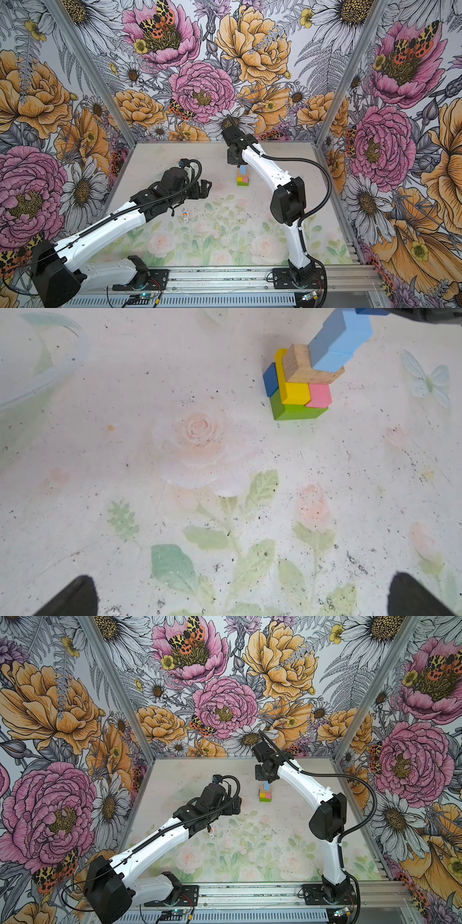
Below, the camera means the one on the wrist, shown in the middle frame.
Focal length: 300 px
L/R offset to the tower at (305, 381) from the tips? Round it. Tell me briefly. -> About 7 cm to the right, I think.
